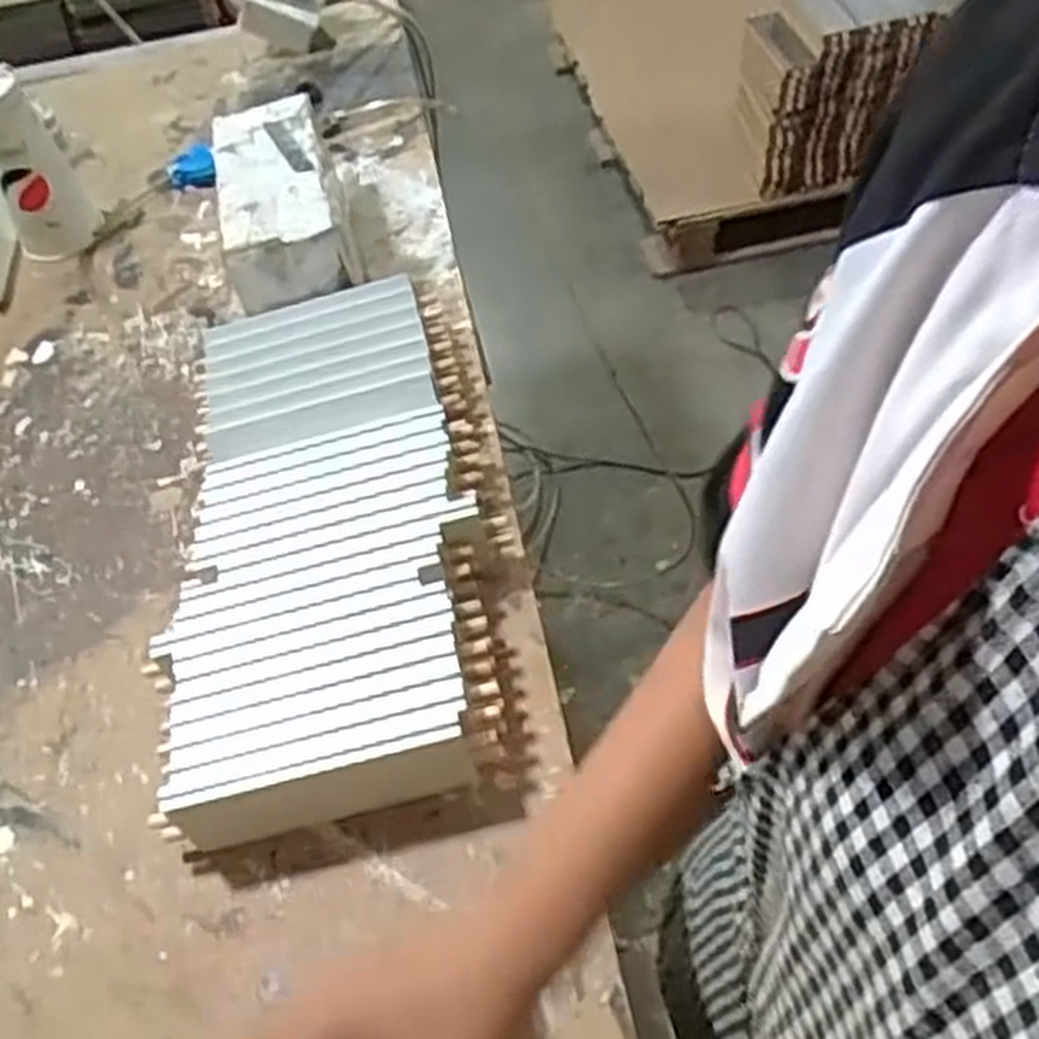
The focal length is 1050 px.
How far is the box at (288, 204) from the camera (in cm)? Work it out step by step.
Edge pixels: (249, 108), (303, 301)
True span ≈ 17.8 cm
Span in pixels = √((303 − 249)² + (301 − 108)²) = 200 px
Distance from the camera = focal length × true span / span in pixels = 1050 × 17.8 / 200 = 93.5 cm
